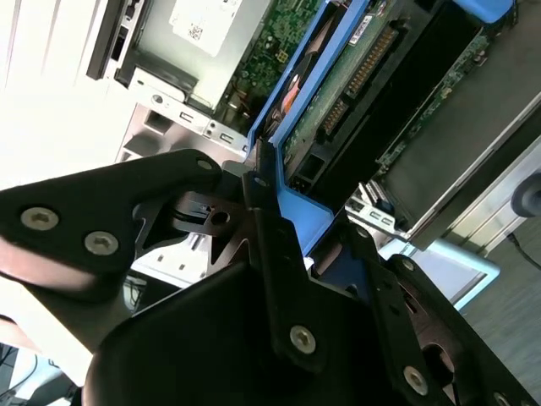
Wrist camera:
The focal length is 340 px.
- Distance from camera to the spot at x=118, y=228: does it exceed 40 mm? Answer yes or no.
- Yes
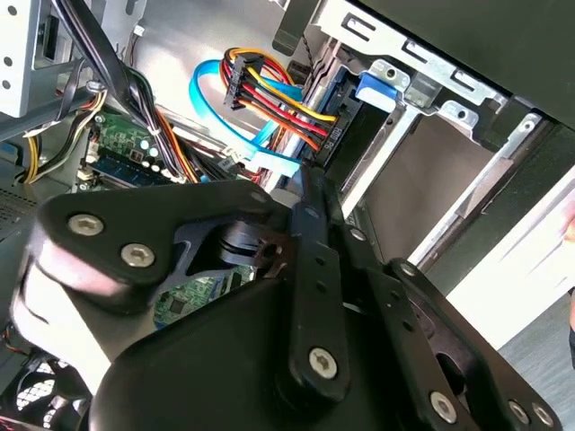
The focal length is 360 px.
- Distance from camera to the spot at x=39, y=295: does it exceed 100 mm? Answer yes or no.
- No
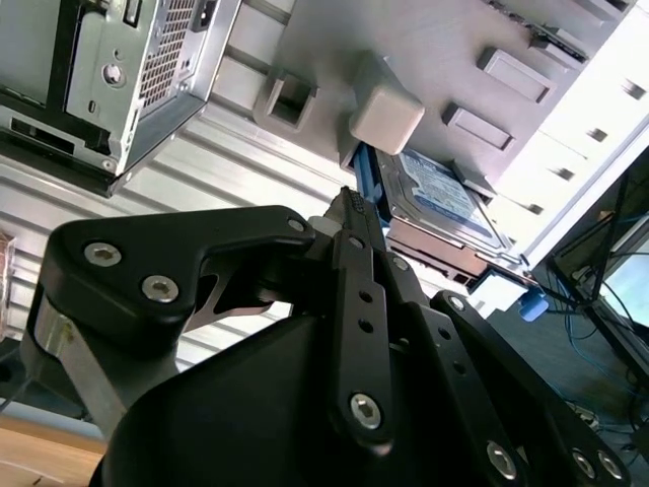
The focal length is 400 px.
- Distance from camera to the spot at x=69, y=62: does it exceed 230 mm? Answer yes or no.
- No
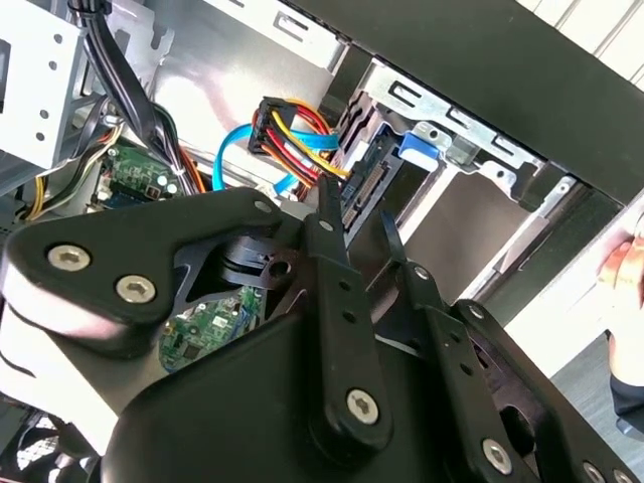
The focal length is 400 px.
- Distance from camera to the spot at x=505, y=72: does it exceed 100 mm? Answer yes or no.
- Yes
